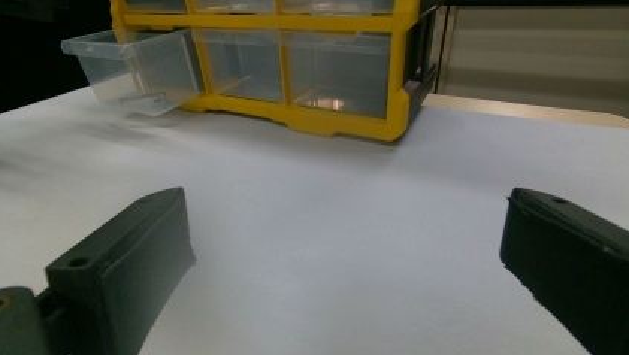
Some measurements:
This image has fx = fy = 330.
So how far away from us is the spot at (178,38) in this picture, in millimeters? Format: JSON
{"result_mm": 366}

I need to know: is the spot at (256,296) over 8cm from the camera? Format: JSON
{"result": true}

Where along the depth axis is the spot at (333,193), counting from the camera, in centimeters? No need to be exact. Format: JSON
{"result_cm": 27}

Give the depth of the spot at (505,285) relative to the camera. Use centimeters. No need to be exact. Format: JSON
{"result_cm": 19}

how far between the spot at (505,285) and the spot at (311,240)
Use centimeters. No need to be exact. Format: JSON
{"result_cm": 12}

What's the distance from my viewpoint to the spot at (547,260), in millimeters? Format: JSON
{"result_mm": 71}

